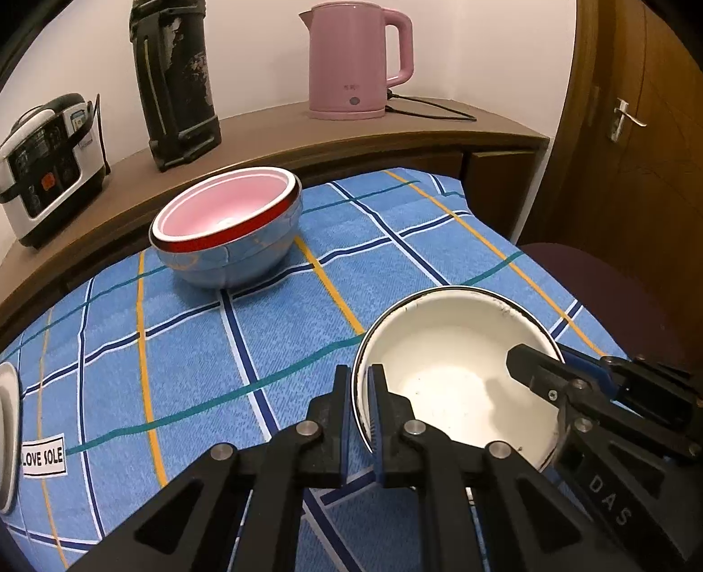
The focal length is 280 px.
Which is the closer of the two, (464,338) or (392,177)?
(464,338)

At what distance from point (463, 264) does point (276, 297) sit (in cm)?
15.9

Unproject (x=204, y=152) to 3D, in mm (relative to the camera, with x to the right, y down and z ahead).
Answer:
(-210, -194, 325)

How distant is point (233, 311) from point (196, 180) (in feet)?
0.593

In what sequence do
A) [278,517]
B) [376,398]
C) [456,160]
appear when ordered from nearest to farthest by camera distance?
[278,517], [376,398], [456,160]

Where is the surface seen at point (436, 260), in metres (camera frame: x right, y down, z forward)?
(0.074, -0.023, 0.233)

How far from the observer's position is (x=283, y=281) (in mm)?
214

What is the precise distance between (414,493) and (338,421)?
3.11 inches

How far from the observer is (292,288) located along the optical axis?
20.9 cm

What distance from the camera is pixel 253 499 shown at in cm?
4.6

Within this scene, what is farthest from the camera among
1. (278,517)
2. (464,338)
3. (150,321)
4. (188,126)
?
(188,126)

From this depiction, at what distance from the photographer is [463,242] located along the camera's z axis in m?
0.251

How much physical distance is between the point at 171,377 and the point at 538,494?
0.672 ft

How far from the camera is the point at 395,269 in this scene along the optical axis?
0.225 metres

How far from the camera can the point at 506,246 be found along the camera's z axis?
0.248 metres

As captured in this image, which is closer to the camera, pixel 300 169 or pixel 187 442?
pixel 187 442

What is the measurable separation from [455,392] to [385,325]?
0.063 m

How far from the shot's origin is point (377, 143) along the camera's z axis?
0.352m

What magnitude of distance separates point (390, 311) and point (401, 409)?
0.176 feet

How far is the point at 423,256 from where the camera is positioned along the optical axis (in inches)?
9.31

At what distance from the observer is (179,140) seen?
0.921 ft

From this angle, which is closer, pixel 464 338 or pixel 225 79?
pixel 464 338

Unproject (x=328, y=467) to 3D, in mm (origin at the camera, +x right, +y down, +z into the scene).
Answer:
(-7, 49, 64)
